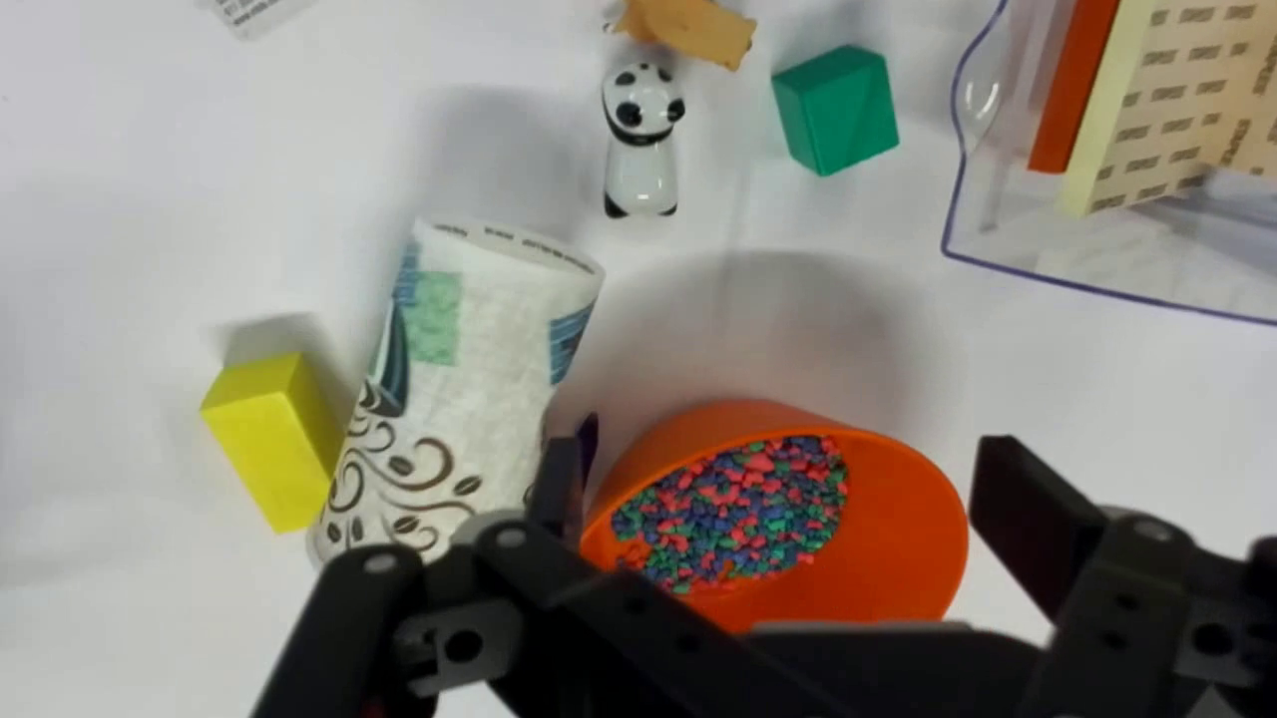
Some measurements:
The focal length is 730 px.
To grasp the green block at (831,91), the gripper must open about four centimetres.
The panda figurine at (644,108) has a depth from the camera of twenty-three centimetres.
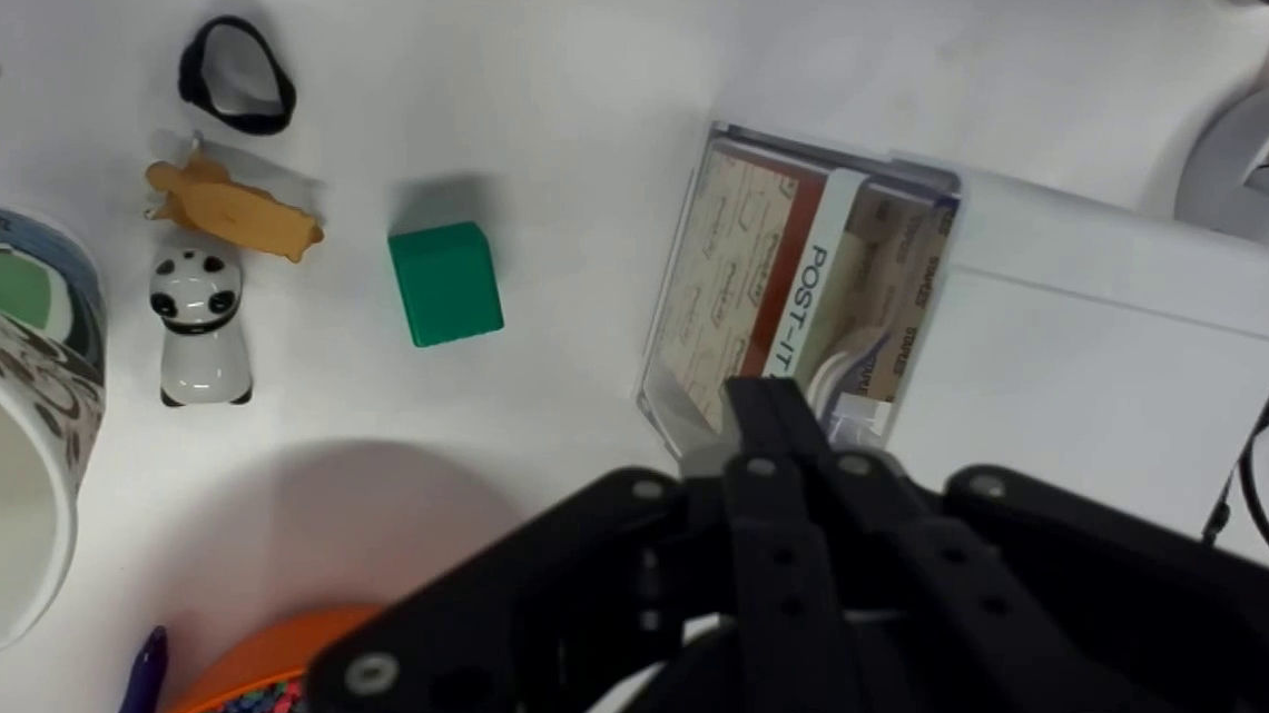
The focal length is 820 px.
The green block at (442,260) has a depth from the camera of twenty-five centimetres.
